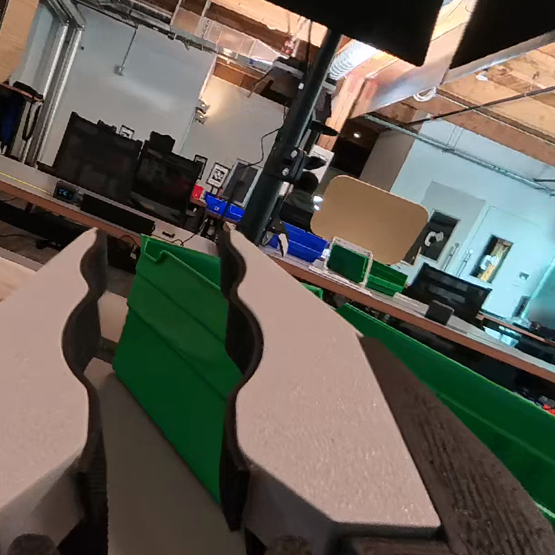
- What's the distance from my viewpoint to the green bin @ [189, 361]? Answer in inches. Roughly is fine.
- approximately 11 in
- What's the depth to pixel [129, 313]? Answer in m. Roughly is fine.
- approximately 0.34 m
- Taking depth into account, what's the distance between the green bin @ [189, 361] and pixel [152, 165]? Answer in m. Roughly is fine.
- approximately 3.20 m
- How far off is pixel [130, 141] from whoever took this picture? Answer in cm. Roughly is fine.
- approximately 281 cm
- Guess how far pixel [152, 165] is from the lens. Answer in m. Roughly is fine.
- approximately 3.27 m
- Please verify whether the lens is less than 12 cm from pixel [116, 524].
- nope
